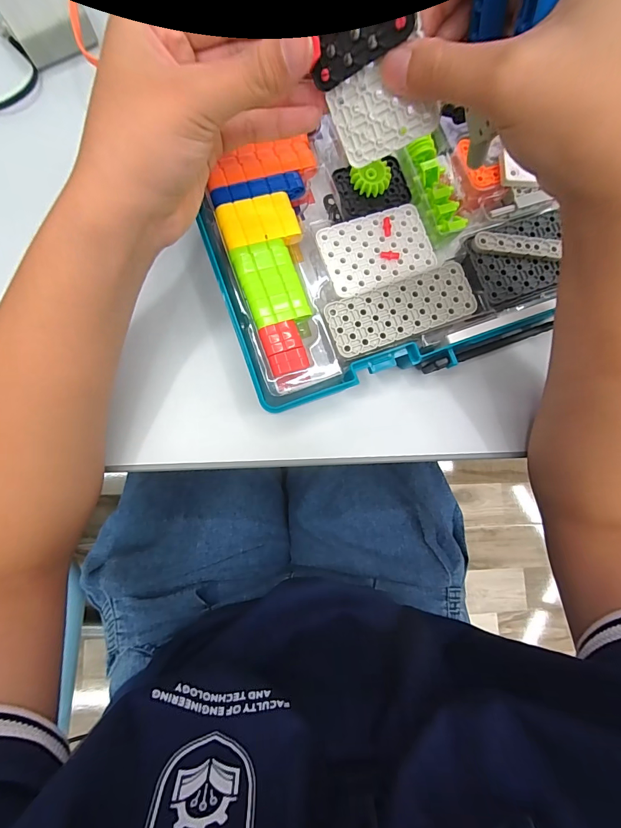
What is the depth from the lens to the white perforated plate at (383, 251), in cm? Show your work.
Edges: (325, 268), (425, 232)
Actual size across the line of sight ≈ 7.3 cm
Size in pixels = √((425 - 325)² + (268 - 232)²) = 106 px
Focal length ≈ 370 px
Distance from the camera = focal length × actual size / size in pixels = 370 × 7.3 / 106 = 25.5 cm
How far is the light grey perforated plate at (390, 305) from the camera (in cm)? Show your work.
Edges: (330, 335), (470, 286)
Actual size across the line of sight ≈ 9.9 cm
Size in pixels = √((470 - 330)² + (335 - 286)²) = 148 px
Distance from the camera = focal length × actual size / size in pixels = 370 × 9.9 / 148 = 24.8 cm
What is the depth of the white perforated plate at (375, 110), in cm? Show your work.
Edges: (346, 157), (436, 106)
Actual size across the line of sight ≈ 5.3 cm
Size in pixels = √((436 - 346)² + (157 - 106)²) = 103 px
Distance from the camera = focal length × actual size / size in pixels = 370 × 5.3 / 103 = 19.0 cm
